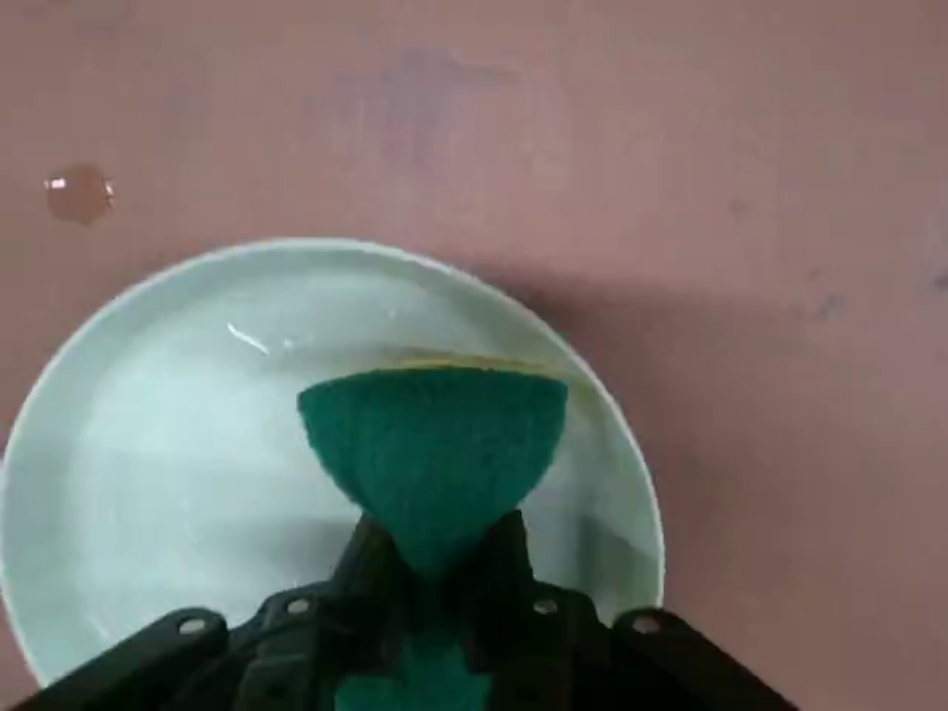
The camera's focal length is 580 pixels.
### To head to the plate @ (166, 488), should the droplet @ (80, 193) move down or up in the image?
Down.

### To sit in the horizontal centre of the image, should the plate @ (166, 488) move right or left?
Right.

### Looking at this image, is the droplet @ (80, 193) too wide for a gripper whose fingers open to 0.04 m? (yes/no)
No.

